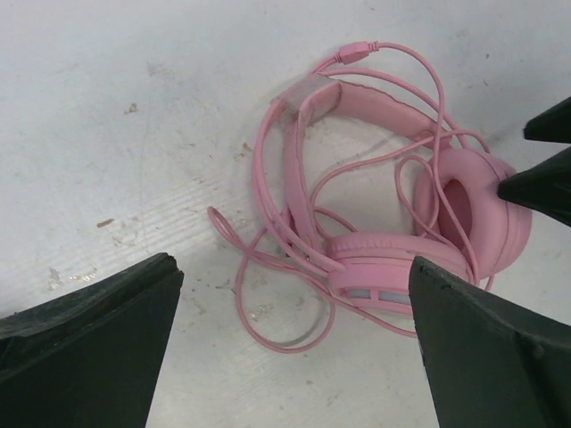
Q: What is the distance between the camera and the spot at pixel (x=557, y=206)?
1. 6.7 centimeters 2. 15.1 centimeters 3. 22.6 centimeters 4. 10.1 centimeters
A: 3
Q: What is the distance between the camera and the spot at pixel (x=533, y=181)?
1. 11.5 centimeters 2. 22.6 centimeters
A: 2
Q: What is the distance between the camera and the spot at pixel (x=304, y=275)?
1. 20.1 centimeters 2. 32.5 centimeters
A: 2
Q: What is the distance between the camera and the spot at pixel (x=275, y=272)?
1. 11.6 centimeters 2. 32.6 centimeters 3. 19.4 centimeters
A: 2
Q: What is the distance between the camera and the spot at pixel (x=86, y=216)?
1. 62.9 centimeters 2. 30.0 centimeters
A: 2
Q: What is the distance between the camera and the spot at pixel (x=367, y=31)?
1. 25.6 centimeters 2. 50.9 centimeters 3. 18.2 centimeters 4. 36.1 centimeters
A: 4
